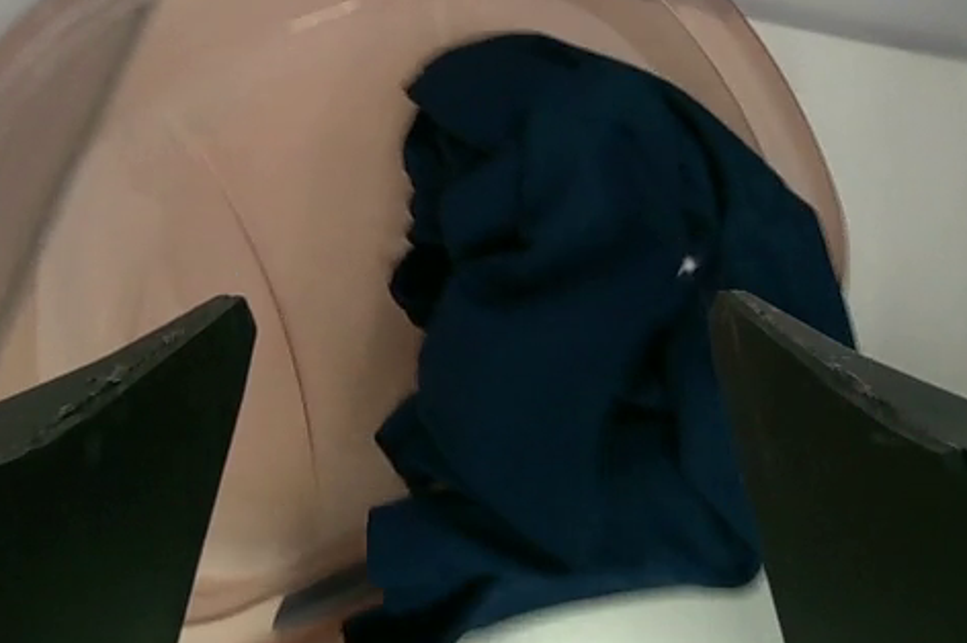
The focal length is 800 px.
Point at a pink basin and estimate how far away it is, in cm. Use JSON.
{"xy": [72, 193], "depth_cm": 45.1}
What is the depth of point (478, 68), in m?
0.44
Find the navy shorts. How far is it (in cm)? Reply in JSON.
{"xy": [584, 334], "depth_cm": 32.5}
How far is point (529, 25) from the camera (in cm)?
47.6
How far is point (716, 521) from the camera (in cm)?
29.6
